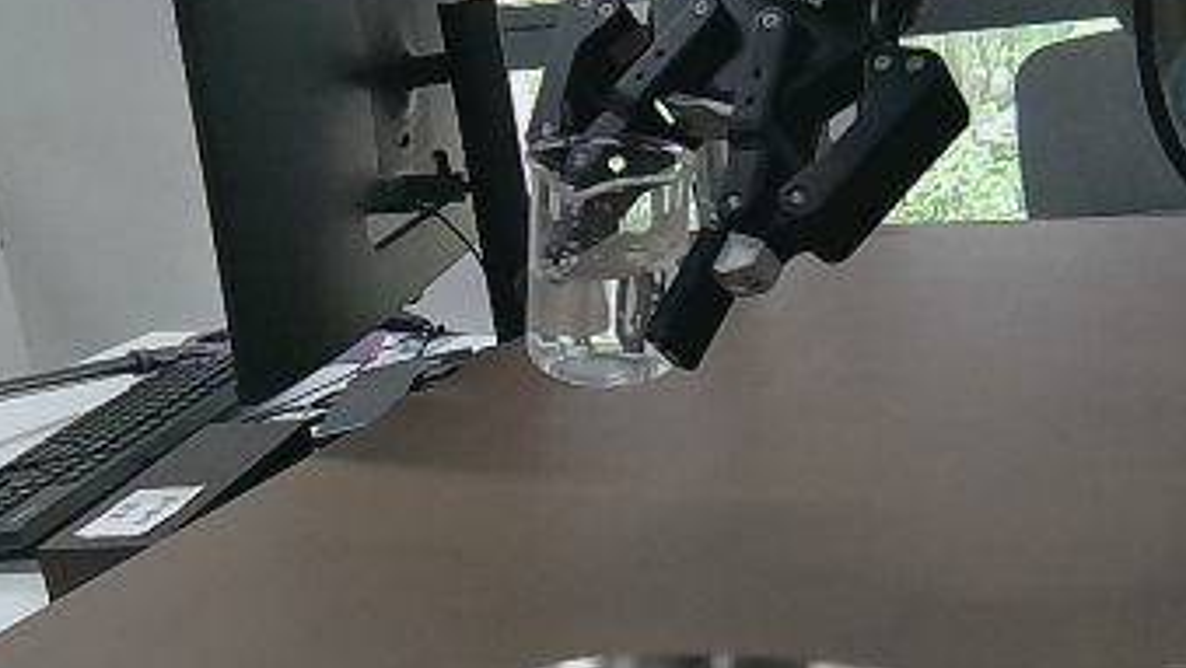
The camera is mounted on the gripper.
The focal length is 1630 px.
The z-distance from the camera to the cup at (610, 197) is 43.9 cm.
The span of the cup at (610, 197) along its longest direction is 6.8 cm.
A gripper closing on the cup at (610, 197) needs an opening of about 4.1 cm.
